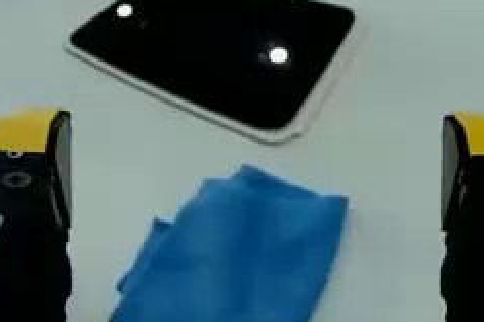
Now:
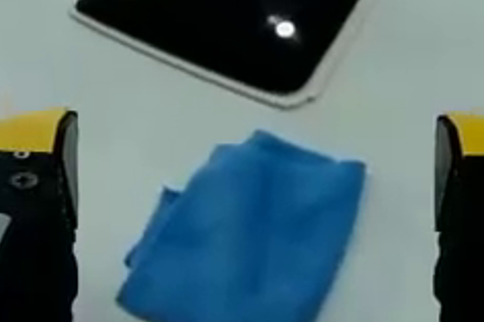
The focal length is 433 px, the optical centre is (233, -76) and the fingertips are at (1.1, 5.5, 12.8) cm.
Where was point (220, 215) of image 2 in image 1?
[208, 246]
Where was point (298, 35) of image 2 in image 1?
[290, 63]
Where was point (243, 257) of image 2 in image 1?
[230, 286]
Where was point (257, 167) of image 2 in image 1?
[243, 200]
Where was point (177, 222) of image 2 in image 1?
[167, 251]
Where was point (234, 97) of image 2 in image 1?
[222, 132]
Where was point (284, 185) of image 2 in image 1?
[269, 218]
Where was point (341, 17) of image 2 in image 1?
[328, 54]
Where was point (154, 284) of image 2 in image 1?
[145, 311]
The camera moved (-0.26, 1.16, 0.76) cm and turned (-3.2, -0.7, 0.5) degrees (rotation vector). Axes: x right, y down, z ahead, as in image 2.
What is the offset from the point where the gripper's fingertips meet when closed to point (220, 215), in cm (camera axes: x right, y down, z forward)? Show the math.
Same point in image 1: (208, 246)
Lens distortion: too large to triangulate
Depth ≈ 17.6 cm
Right of the camera ≈ -0.7 cm
Down from the camera ≈ 14.2 cm
Offset = (right, down, depth) − fingertips = (-0.7, 14.2, 17.6) − (1.1, 5.5, 12.8) = (-1.8, 8.7, 4.8) cm
If I closed now, would that point be between the fingertips? no
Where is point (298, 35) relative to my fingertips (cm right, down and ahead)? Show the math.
Same point in image 1: (290, 63)
Lens distortion: too large to triangulate
Depth ≈ 31.4 cm
Right of the camera ≈ 4.8 cm
Down from the camera ≈ 8.3 cm
Offset = (right, down, depth) − fingertips = (4.8, 8.3, 31.4) − (1.1, 5.5, 12.8) = (3.7, 2.8, 18.6) cm
If I closed now, would that point be between the fingertips? no
